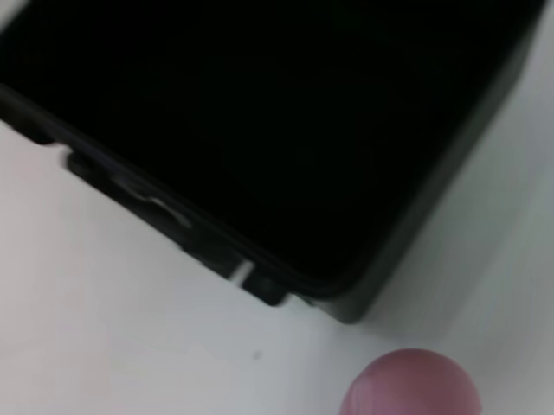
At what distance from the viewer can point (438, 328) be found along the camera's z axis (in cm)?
28.4

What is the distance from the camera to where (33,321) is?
0.34 metres

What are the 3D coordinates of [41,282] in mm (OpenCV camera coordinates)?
(-144, 52, 353)

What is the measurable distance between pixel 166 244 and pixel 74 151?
3.21 inches

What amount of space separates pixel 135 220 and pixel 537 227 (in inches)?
9.34

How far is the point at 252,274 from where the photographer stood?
0.21 meters

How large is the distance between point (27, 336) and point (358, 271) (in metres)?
0.23

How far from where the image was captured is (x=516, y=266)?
286 millimetres

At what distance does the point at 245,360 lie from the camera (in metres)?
0.30

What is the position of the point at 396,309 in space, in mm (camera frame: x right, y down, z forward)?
(72, 58, 290)

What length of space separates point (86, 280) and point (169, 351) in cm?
7.6

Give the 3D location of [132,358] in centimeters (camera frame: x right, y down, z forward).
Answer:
(-7.6, 9.1, 31.5)

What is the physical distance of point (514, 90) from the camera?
12.26 inches

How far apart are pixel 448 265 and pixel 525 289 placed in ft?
0.13

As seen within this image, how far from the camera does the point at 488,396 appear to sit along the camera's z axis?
0.27m

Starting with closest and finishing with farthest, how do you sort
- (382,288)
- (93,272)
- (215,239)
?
(215,239), (382,288), (93,272)

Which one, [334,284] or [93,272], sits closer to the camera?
[334,284]

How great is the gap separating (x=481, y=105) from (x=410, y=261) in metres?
0.09

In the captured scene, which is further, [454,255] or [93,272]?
[93,272]

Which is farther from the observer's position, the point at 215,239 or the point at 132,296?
the point at 132,296

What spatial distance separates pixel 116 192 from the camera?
0.32m

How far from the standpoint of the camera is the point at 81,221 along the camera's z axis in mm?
363

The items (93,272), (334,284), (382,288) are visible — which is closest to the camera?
(334,284)
